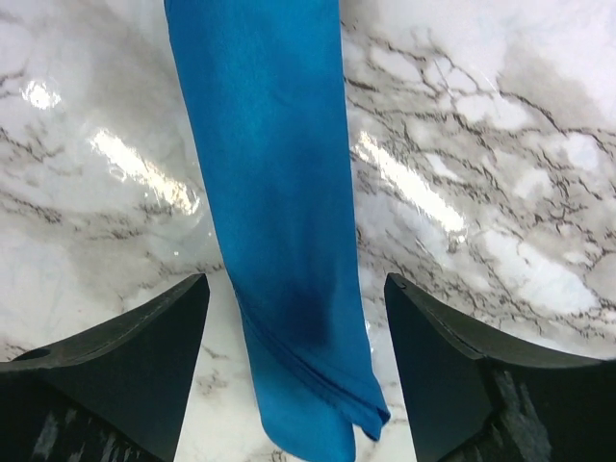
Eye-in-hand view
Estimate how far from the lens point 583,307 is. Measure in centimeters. Around 19.5 cm
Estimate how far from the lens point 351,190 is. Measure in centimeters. Around 16.2 cm
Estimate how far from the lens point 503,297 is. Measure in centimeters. Around 19.1 cm
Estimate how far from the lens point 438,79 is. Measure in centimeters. Around 16.1 cm
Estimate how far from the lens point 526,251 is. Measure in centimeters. Around 18.4 cm
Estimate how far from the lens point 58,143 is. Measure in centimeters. Around 16.0 cm
